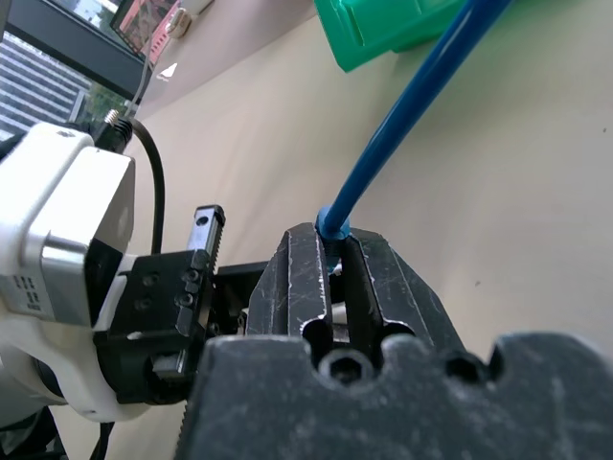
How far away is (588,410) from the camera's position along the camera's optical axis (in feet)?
0.14

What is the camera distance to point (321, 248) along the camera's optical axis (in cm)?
8.1

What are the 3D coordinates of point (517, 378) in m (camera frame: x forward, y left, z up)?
(0.047, -0.027, -0.019)

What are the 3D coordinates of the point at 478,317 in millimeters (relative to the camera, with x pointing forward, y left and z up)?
(129, -61, -30)

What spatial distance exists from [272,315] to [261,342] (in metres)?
0.01

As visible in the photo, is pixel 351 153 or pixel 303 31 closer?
pixel 351 153

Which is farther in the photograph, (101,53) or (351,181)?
(101,53)

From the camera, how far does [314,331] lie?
2.54 inches

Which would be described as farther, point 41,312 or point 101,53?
point 101,53

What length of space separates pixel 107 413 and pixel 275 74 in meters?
0.28

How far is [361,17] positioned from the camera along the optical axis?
0.560ft

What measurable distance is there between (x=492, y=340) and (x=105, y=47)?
1.35 m

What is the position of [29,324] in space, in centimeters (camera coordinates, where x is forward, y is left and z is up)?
(10.7, 7.8, -2.7)

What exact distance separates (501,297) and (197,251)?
0.11 meters

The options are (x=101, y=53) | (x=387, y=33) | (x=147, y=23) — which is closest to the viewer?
(x=387, y=33)

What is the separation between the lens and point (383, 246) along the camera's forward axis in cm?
8.5

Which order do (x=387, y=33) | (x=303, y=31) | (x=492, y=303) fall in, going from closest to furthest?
(x=492, y=303) < (x=387, y=33) < (x=303, y=31)

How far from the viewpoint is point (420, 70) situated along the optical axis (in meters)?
0.07

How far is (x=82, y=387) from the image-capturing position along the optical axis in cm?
12.5

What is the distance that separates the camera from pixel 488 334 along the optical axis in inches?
4.90

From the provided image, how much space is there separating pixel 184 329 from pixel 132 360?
23 millimetres

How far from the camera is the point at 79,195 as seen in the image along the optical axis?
10.2 centimetres
